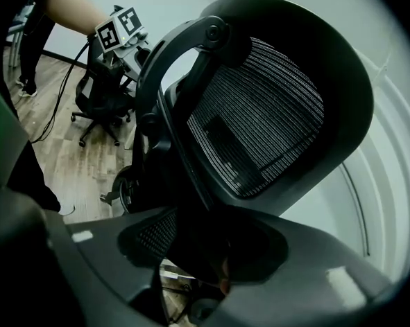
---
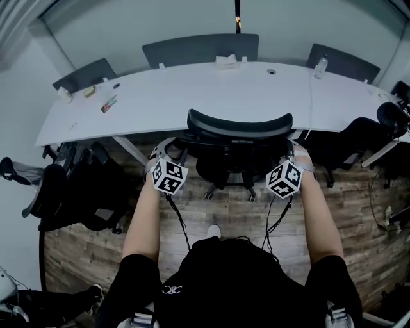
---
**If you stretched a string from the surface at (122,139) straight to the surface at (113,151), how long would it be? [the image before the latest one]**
8.5 inches

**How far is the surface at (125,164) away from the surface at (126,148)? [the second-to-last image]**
8.4 inches

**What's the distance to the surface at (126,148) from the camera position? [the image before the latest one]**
41.7 inches

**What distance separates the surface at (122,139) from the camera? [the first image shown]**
42.3 inches

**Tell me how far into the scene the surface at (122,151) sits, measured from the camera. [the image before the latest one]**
39.7 inches

